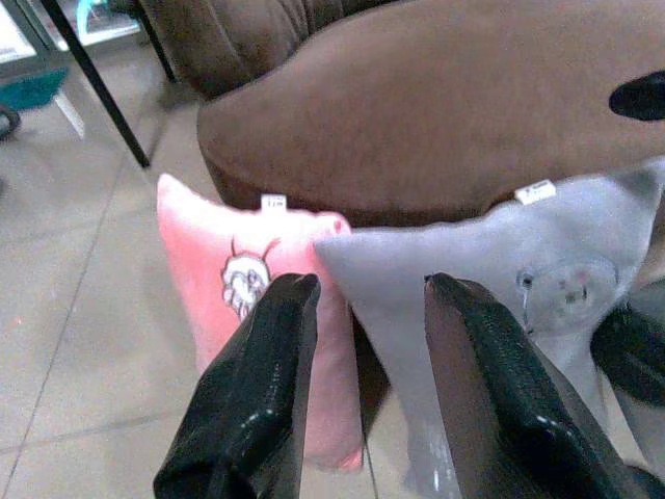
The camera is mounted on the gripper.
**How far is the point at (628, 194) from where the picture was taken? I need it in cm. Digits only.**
32.4

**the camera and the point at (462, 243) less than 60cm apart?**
yes

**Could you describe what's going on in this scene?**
Two soft pillows are propped up on a tiled floor against a large padded piece of furniture. Dark gripper fingers reach in from the bottom of the view, in front of the pillows. A thin dark leg and some blurry items can be seen in the background.

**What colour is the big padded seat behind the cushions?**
Brown

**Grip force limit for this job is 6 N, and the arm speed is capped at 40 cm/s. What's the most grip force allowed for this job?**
The grip force limit is 6 N.

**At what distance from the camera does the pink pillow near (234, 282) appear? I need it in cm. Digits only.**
42.1

